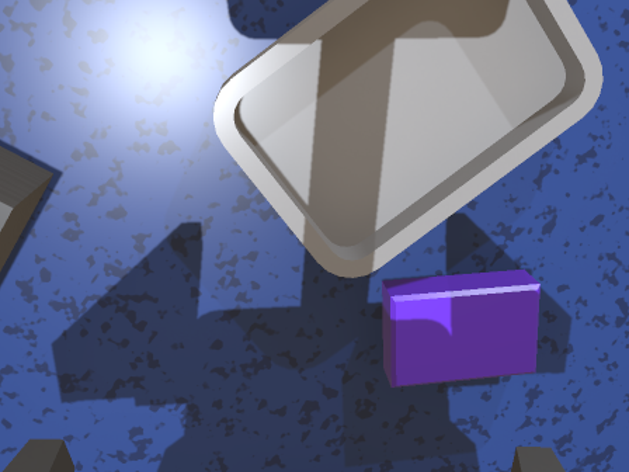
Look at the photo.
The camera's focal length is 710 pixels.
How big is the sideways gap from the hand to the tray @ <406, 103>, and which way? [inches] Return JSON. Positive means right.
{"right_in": 0.8}
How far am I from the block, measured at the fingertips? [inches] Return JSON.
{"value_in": 4.6}
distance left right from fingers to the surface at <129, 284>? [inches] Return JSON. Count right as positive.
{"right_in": -2.3}
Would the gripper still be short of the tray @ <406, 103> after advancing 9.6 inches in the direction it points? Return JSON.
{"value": false}
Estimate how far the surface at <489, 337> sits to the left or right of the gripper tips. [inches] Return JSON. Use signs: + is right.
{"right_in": 1.8}
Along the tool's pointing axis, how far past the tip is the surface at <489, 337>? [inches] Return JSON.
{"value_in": 3.5}
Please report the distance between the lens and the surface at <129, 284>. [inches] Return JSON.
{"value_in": 8.0}
